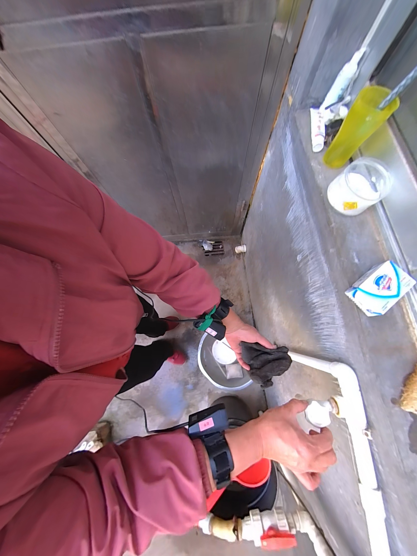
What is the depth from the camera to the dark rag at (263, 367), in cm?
44.6
